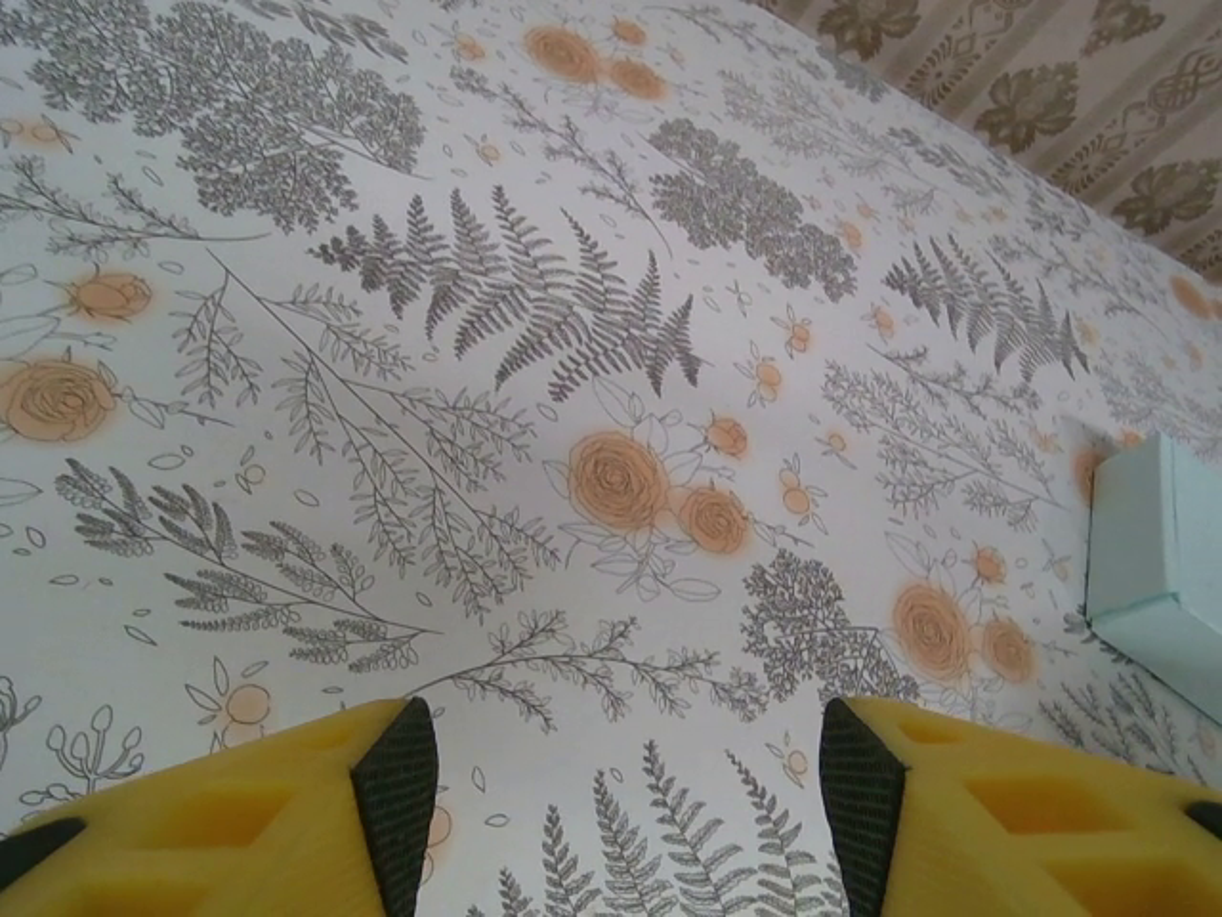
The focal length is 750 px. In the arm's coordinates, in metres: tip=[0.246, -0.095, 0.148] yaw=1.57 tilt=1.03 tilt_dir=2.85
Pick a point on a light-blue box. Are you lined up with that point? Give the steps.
Light-blue box: at (1156, 514)
Spot straight below the gripper: (416, 812)
Error right in the picture ≈ 0.315 m
Error up in the picture ≈ 0.128 m
Picture right, in the arm's axes = (cos(yaw), sin(yaw)) = (cos(1.57), sin(1.57)) = (0.001, 1.000)
Picture up, in the arm's axes = (-sin(yaw), cos(yaw)) = (-1.000, 0.001)
Move = error right × picture right + error up × picture up = 0.315 × (0.001, 1.000) + 0.128 × (-1.000, 0.001) = (-0.128, 0.315) m
New position = tip + move = (0.246, -0.095) + (-0.128, 0.315) = (0.118, 0.220) m
Distance to move = √((-0.128)² + 0.315²) = 0.340 m
Lined up (within 0.02 m)? 0.340 ≥ 0.02, so no
